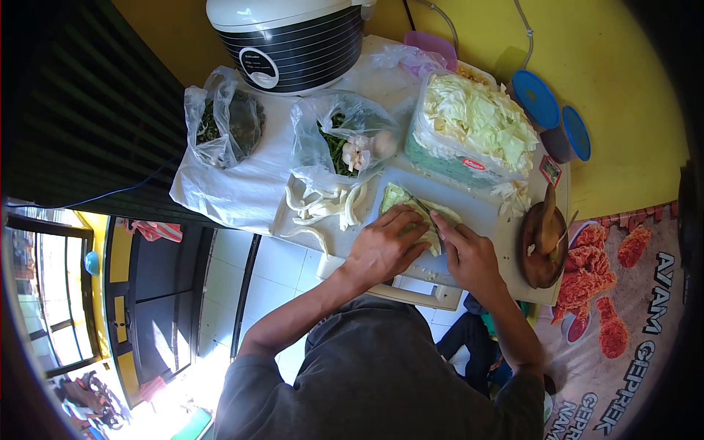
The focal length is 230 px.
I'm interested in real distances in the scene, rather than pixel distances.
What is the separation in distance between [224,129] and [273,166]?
0.115 m

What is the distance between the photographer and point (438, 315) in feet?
4.390

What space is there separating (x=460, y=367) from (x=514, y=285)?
142.4 centimetres

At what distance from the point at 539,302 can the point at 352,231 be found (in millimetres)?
488

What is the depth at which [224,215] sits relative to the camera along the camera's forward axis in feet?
1.156

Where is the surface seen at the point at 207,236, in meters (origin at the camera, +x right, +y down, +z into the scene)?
(-0.874, 0.122, 1.173)

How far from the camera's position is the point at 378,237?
0.310m

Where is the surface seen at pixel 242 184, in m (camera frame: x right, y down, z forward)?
(-0.189, -0.056, 0.360)

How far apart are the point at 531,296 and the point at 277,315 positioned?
537mm

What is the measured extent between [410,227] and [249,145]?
300 millimetres

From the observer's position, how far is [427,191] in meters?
0.364

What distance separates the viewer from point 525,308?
112.0cm

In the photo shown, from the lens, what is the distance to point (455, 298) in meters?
0.383

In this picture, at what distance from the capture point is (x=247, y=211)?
0.353 meters

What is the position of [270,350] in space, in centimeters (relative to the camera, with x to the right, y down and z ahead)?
(-12.8, 21.3, 29.6)

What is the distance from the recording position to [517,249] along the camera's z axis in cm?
37.2

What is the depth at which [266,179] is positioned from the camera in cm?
36.1

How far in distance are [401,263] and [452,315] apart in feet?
4.429
